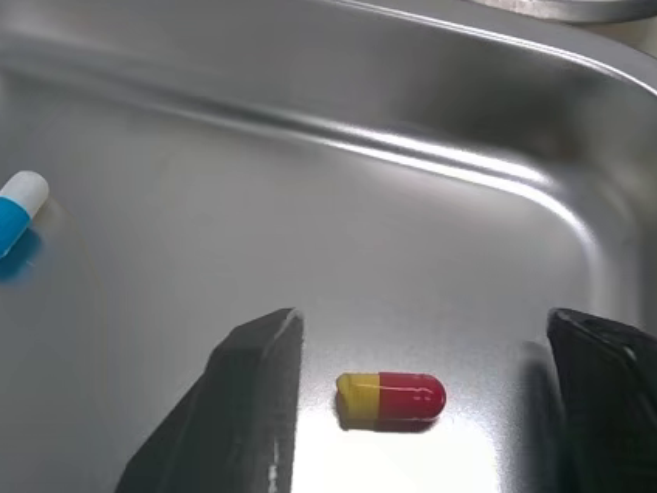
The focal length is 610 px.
red-yellow capsule visible? (Y/N)

Y.

